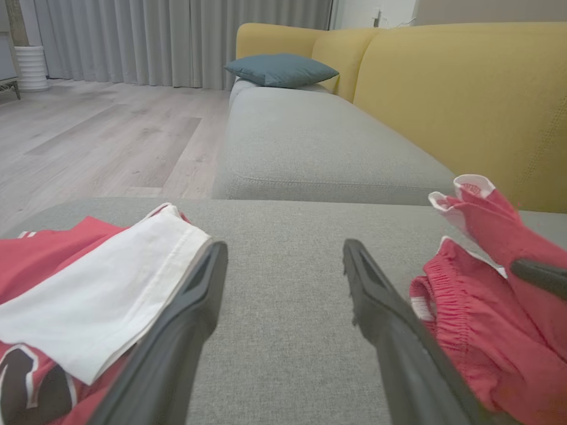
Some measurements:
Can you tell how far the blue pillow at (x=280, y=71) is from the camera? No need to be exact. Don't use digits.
five feet
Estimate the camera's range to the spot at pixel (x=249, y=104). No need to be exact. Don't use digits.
four feet
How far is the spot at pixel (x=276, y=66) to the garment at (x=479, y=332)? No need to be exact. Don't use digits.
five feet
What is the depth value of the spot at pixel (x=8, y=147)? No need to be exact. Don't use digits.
five feet
